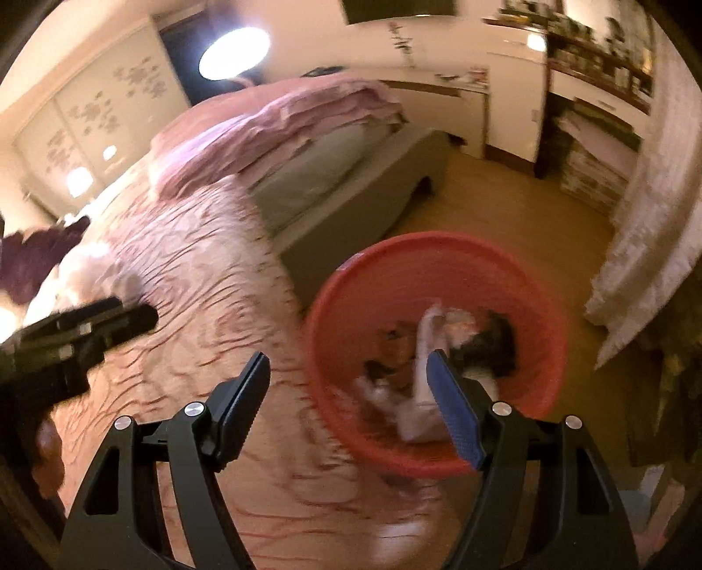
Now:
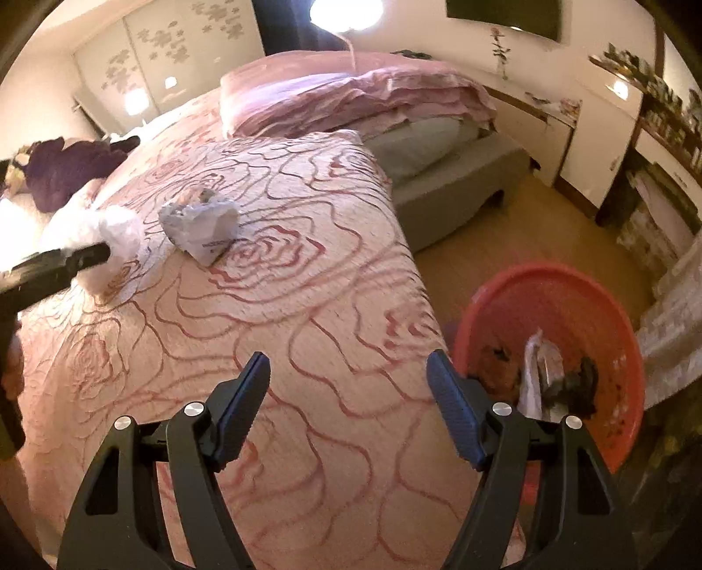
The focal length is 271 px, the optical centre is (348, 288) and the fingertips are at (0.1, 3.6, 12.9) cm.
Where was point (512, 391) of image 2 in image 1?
[405, 366]
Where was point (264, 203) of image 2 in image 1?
[158, 262]
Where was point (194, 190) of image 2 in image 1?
[114, 263]
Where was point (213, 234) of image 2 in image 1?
[125, 294]
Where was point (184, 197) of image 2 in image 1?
[109, 271]
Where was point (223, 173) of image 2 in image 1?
[138, 244]
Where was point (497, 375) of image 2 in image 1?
[391, 355]
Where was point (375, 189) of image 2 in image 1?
[231, 225]
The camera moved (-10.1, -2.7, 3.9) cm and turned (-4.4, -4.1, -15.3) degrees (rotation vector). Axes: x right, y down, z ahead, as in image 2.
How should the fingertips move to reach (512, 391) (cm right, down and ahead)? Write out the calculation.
In image 1: (405, 366)
Lens distortion: too large to triangulate
Estimated depth ≈ 20.9 cm
Right of the camera ≈ 15.6 cm
Down from the camera ≈ 9.8 cm
From the fingertips = (right, down, depth) − fingertips = (15.6, 9.8, 20.9) − (0.1, 3.6, 12.9) = (15.5, 6.2, 8.0) cm
Would closing now pinch that exact spot? no
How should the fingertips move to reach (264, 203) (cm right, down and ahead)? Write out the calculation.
In image 1: (158, 262)
Lens distortion: too large to triangulate
Estimated depth ≈ 21.2 cm
Right of the camera ≈ -7.1 cm
Down from the camera ≈ -7.2 cm
From the fingertips = (right, down, depth) − fingertips = (-7.1, -7.2, 21.2) − (0.1, 3.6, 12.9) = (-7.2, -10.8, 8.3) cm
Would closing now pinch that exact spot? no
